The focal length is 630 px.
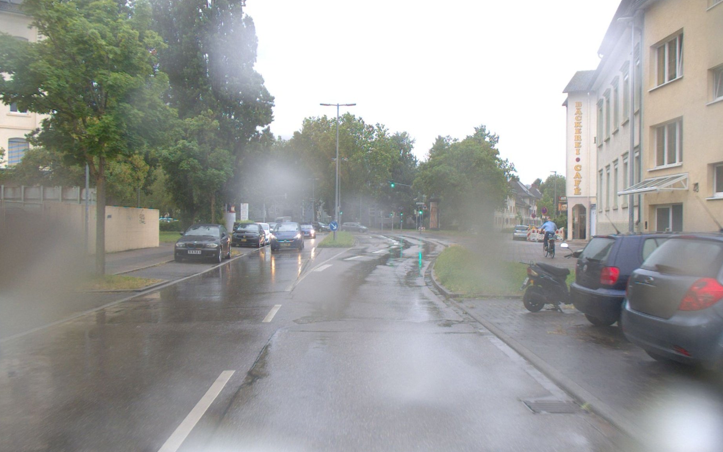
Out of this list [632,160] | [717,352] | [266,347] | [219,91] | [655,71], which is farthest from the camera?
[219,91]

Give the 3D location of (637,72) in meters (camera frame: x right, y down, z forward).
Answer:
(10.75, -5.69, 24.49)

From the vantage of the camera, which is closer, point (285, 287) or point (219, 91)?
point (285, 287)

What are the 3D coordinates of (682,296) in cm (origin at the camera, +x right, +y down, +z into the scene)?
(304, 64, 597)

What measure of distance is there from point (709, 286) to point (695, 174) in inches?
600

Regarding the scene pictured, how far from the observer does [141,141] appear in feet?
54.5

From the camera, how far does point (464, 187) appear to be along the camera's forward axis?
74.4 m

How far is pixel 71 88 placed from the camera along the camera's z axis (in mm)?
15739

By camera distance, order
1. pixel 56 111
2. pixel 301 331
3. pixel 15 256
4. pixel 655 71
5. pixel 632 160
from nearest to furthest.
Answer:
pixel 301 331 < pixel 56 111 < pixel 15 256 < pixel 655 71 < pixel 632 160

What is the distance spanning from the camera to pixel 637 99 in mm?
24481

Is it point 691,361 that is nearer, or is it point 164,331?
point 691,361

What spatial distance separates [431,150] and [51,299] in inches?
2552

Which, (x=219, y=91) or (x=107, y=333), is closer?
(x=107, y=333)

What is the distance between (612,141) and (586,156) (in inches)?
935

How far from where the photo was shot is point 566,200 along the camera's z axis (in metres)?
54.7

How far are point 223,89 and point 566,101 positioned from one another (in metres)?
29.9

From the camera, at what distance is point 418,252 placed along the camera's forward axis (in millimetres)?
77944

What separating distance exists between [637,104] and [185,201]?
44004 millimetres

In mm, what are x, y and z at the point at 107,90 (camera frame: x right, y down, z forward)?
(-5633, -2855, 14015)

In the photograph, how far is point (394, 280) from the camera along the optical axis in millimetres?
16963

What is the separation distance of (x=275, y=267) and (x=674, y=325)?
1148 inches

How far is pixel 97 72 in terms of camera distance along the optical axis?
49.1 feet

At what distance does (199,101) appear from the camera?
56.3m
